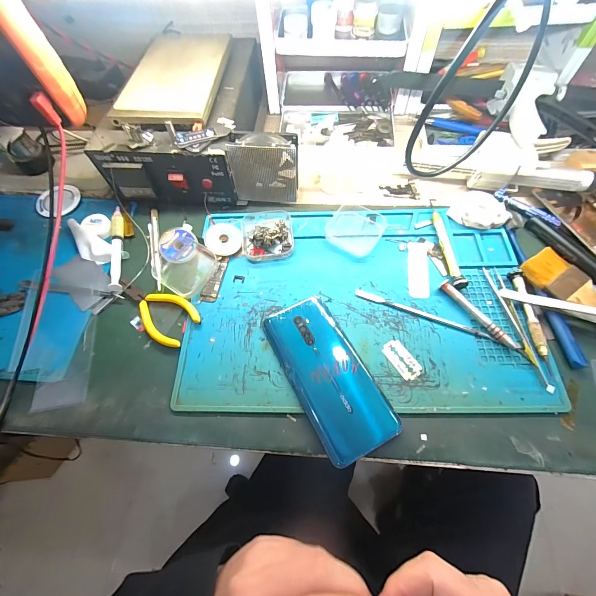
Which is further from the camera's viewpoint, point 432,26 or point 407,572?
point 432,26

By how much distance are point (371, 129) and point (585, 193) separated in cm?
30.1

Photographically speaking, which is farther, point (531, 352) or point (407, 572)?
point (531, 352)

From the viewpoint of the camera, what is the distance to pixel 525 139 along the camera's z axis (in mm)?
365

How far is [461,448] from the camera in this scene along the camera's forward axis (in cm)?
27.1

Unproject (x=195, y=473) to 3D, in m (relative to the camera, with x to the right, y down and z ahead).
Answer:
(-0.313, 0.536, 0.921)

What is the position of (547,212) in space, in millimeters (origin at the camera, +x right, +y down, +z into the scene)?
(307, -105, 371)

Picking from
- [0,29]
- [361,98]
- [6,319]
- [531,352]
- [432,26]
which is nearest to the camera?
[0,29]

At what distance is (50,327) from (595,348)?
0.579m

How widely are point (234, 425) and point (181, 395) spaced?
62 millimetres

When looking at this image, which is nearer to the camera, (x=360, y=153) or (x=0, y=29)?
(x=0, y=29)

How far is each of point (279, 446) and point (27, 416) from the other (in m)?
0.252

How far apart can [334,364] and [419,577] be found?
0.159 m

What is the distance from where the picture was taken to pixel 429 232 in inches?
14.68

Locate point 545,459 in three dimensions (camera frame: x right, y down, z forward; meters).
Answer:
(0.215, 0.140, 0.262)

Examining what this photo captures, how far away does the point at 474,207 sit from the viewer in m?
0.379

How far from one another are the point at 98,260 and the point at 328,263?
28.0 cm

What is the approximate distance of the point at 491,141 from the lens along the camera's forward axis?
1.268 feet

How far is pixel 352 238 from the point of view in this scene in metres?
0.373

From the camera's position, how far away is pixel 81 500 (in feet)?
2.967

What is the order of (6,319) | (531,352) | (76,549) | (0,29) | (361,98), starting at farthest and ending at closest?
(76,549) > (361,98) > (6,319) > (531,352) > (0,29)

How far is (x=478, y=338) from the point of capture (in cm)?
31.4

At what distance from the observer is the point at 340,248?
36.8cm
